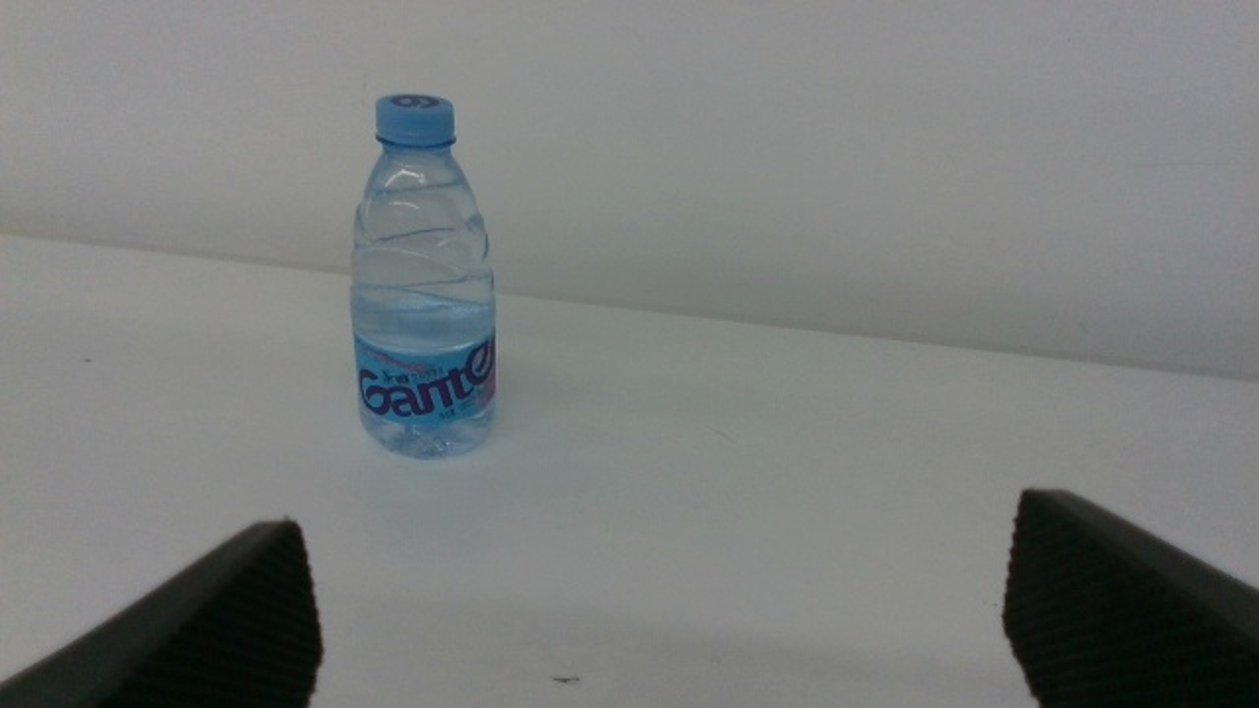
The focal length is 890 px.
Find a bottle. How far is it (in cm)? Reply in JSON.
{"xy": [425, 295], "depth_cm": 38.7}
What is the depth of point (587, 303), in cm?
61.2
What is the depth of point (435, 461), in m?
0.437
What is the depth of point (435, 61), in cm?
58.8
